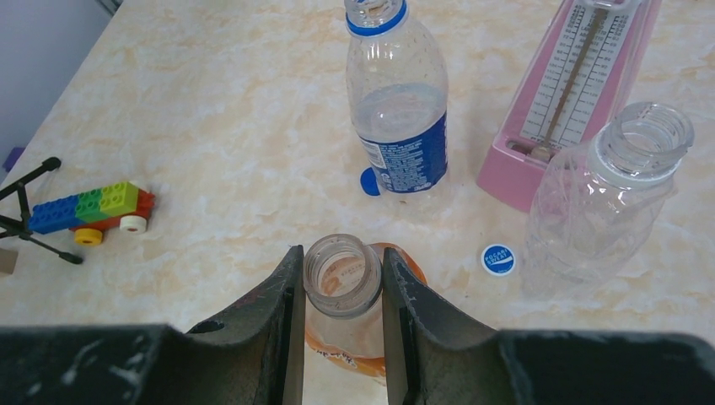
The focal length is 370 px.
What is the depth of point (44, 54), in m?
0.627
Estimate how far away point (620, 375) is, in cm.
3.2
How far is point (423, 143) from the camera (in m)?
0.247
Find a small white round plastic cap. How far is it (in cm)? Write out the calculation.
Position in the image: (497, 259)
Edge pixels: (482, 254), (514, 265)
Size in the image = √((514 - 482)² + (265 - 254)²) = 34 px
Physical size ≈ 2.8 cm
Depth = focal length × physical size / size in the image = 370 × 2.8 / 34 = 30.5 cm
